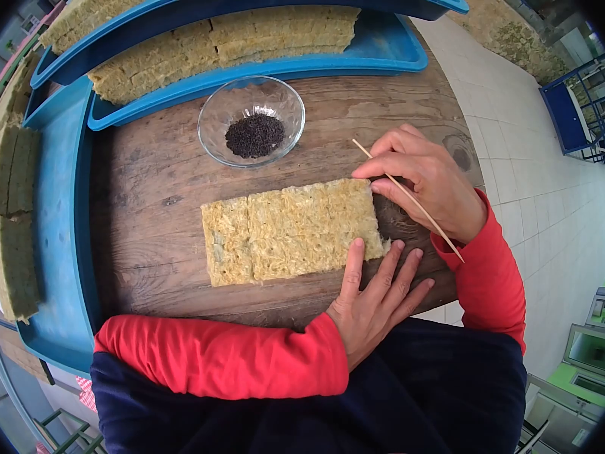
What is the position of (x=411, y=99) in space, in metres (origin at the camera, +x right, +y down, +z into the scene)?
(0.138, -0.160, 0.236)

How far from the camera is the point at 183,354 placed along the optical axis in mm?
144

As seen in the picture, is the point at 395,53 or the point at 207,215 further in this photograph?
the point at 395,53

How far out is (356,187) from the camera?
0.20 meters

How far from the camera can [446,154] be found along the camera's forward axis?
15.6 centimetres

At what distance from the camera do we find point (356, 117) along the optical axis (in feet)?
0.75

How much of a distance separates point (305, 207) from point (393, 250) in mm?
94

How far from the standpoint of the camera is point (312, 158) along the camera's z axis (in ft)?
0.73

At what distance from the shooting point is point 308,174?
0.729 feet

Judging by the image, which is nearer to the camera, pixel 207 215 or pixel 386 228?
pixel 207 215

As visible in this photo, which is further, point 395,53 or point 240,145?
point 395,53

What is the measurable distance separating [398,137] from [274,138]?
113 millimetres

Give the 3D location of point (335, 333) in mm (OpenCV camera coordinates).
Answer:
(26, 84, 169)

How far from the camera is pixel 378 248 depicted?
0.20 m

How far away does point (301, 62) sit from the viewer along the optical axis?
17.6cm

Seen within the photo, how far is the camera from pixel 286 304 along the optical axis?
0.692 feet

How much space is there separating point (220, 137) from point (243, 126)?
0.03 m

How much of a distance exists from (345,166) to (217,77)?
0.505ft

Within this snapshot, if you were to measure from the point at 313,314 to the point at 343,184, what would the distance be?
12.5 centimetres

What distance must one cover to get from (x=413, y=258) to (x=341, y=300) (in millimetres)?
89

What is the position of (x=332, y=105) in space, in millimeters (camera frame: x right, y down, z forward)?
(33, -132, 227)
